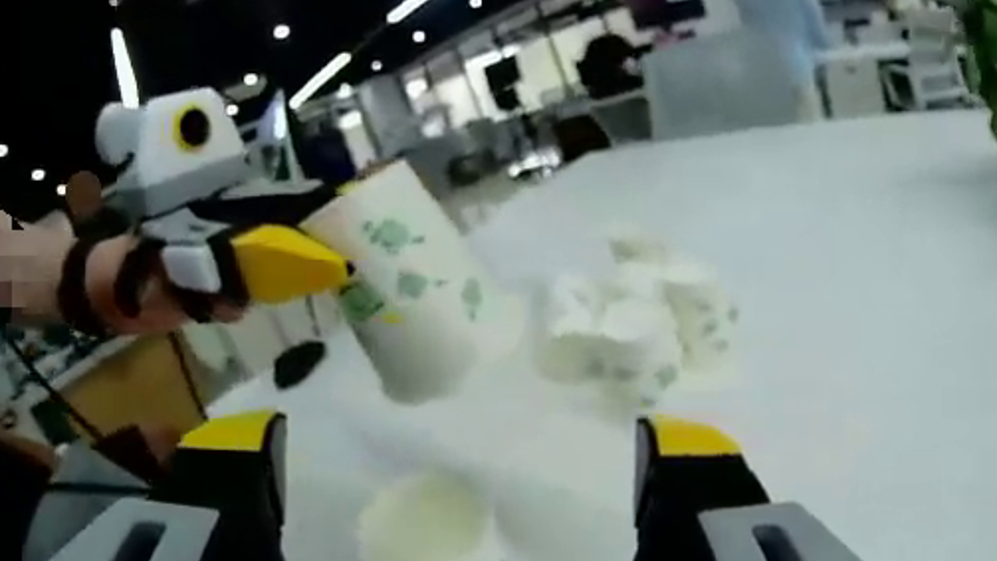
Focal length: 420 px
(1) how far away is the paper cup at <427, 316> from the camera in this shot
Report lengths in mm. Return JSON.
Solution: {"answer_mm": 151}
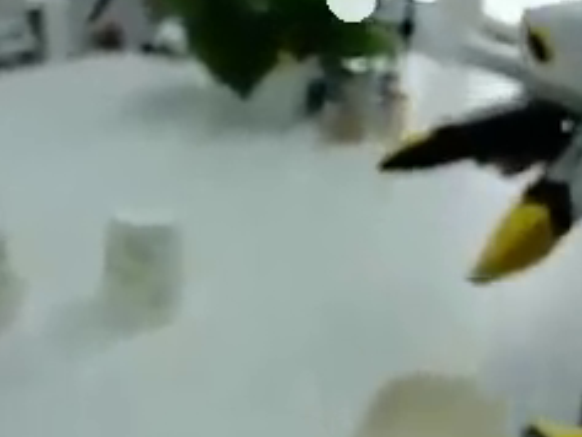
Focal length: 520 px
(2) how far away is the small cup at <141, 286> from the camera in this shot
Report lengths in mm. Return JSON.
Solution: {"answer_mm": 376}
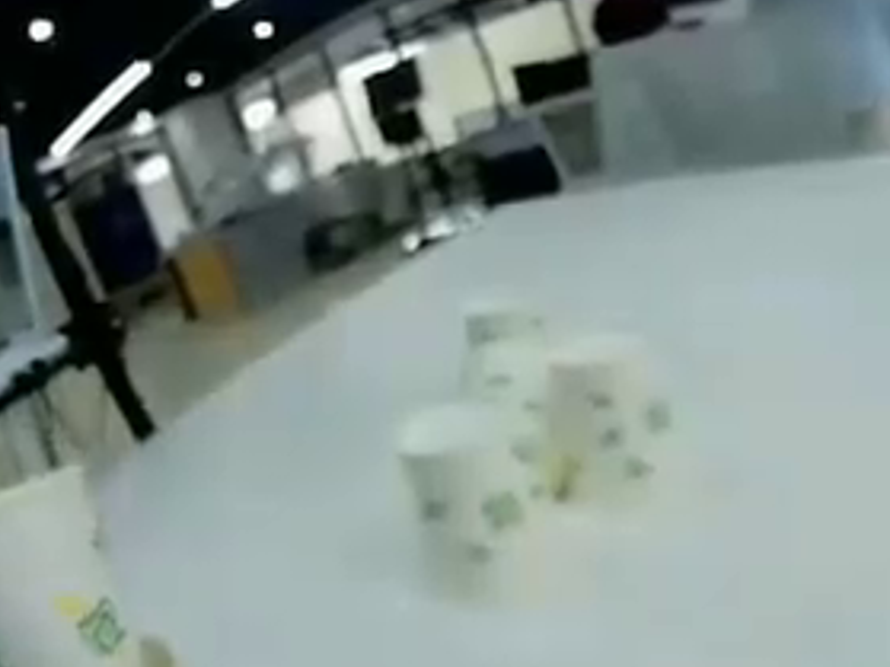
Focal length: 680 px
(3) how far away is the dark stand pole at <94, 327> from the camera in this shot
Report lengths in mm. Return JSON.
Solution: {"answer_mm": 757}
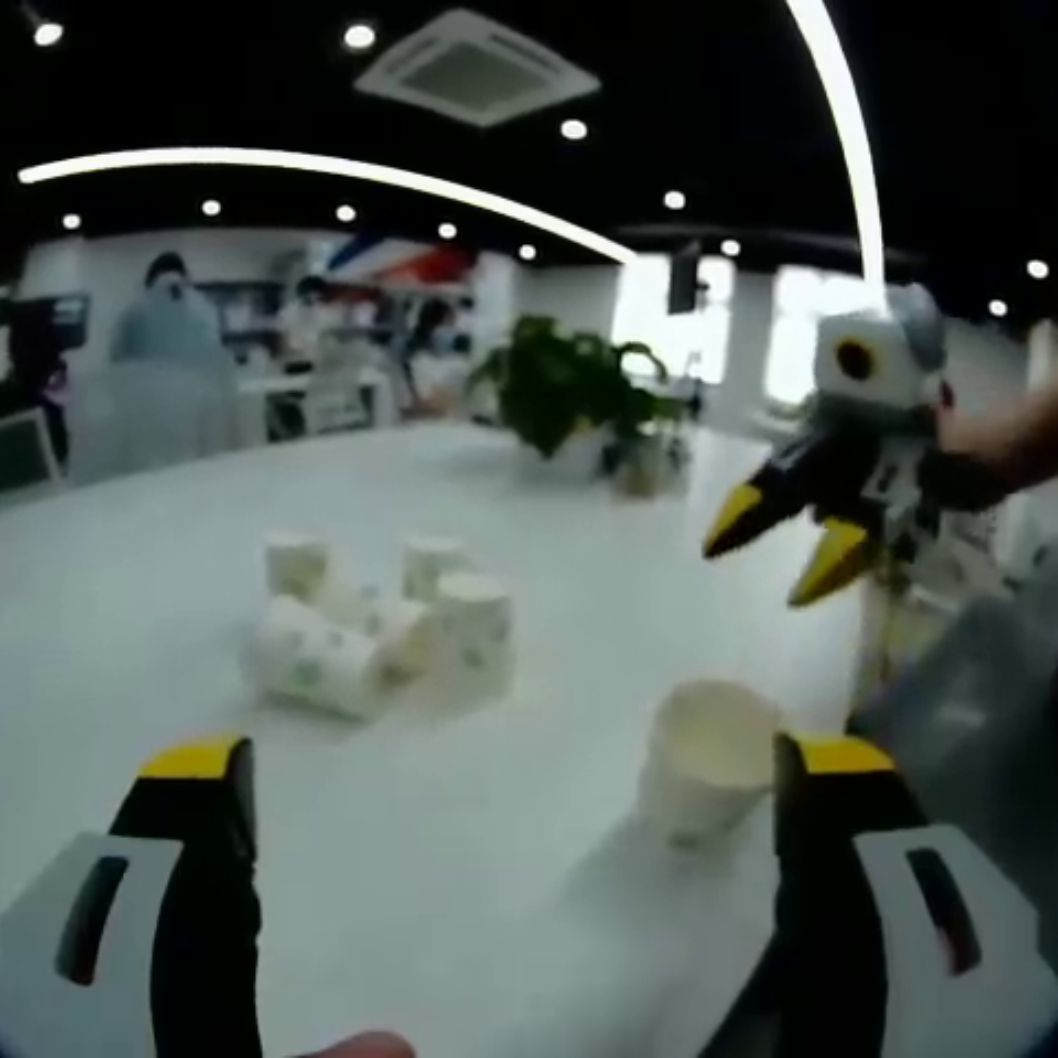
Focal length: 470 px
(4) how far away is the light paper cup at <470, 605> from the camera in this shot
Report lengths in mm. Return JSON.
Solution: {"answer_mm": 295}
